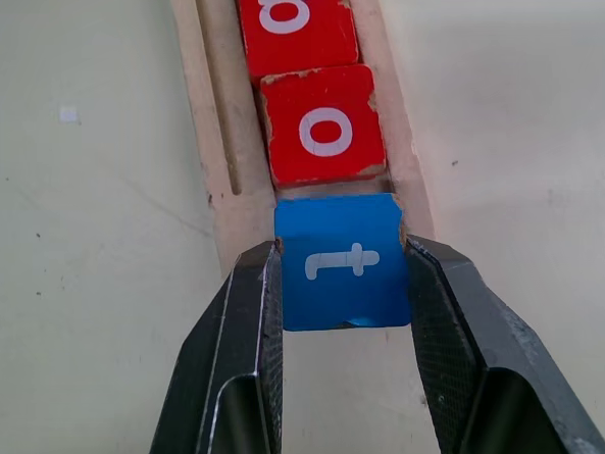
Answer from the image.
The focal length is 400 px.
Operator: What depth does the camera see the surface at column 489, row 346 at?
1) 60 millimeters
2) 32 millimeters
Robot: 1)
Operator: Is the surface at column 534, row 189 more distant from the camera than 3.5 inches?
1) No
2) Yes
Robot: 2)
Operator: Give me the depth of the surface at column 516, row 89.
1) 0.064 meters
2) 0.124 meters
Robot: 2)
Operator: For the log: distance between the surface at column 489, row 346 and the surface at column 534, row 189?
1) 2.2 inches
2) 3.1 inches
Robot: 2)
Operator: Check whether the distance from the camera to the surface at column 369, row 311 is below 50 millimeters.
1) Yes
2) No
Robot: 2)
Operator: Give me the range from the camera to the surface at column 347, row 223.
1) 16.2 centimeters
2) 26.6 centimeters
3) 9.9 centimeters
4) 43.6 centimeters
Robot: 3)
